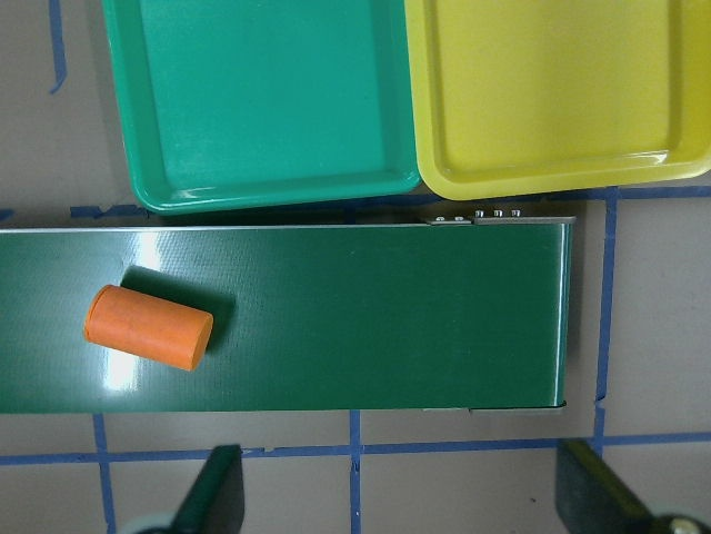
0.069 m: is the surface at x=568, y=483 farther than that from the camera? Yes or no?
Yes.
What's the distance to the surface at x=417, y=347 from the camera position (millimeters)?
409 mm.
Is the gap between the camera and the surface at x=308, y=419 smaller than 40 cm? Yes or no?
No.
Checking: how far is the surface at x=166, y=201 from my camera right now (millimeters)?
441 mm.
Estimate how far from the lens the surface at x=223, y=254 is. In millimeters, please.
398 mm.
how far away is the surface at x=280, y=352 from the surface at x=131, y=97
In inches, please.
9.6 in.
